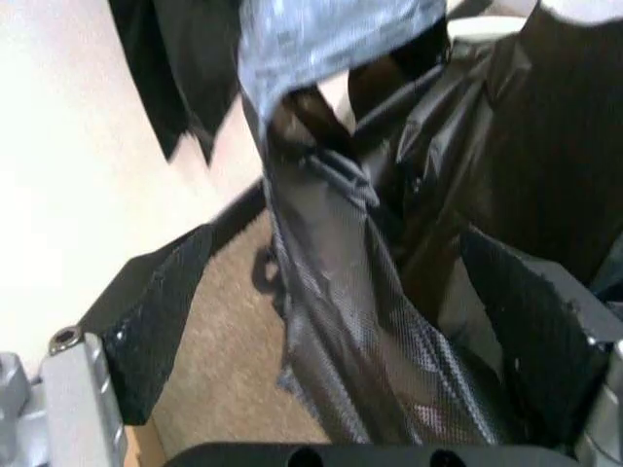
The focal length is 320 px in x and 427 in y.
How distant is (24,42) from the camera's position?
0.800 feet

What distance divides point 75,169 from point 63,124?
38 millimetres

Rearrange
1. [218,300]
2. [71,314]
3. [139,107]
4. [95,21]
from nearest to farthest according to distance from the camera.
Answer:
[95,21] → [139,107] → [71,314] → [218,300]

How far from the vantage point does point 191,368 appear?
17.59 inches

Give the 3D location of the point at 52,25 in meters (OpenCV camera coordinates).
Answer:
(-0.206, -0.126, 0.250)

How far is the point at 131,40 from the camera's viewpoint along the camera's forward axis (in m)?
0.21

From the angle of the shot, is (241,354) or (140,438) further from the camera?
(241,354)

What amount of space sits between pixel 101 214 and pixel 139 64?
0.18 m

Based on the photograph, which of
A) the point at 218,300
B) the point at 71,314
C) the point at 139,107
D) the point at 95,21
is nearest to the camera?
the point at 95,21

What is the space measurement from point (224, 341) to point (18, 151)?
285 mm

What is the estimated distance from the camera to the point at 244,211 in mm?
516

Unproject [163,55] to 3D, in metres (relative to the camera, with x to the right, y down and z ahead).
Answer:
(-0.109, -0.100, 0.232)

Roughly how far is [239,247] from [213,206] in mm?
76

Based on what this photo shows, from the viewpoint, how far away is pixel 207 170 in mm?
429

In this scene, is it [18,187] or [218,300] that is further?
[218,300]

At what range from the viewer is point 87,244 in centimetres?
35.6

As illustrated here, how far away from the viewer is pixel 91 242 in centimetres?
35.8

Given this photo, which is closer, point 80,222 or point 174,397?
point 80,222

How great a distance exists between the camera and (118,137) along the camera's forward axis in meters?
0.32

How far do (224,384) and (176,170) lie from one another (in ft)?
0.74

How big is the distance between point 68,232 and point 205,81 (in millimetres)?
204

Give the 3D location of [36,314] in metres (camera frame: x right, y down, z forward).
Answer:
(-0.312, 0.068, 0.356)

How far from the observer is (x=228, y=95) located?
1.013ft
